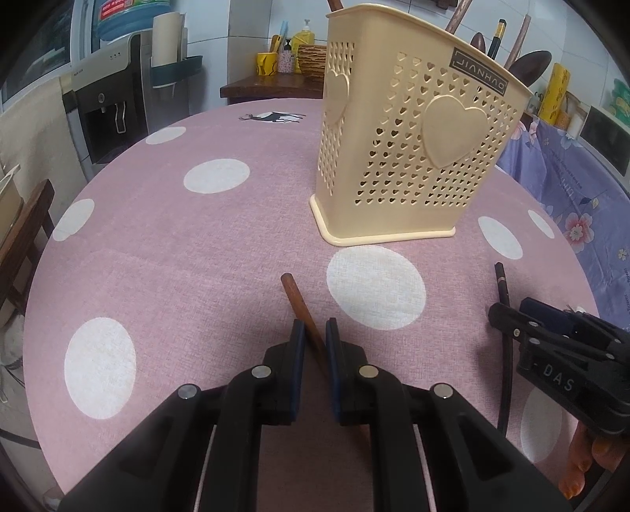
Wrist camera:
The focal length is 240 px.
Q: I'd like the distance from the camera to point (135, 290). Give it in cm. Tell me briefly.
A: It's 12.9 cm away.
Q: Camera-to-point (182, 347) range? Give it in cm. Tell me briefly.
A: 11.4 cm, roughly.
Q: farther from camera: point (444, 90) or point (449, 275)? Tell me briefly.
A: It's point (449, 275).
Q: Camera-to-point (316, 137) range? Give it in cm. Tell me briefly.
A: Maybe 30.0 cm.
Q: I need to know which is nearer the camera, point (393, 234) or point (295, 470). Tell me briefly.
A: Going with point (295, 470).
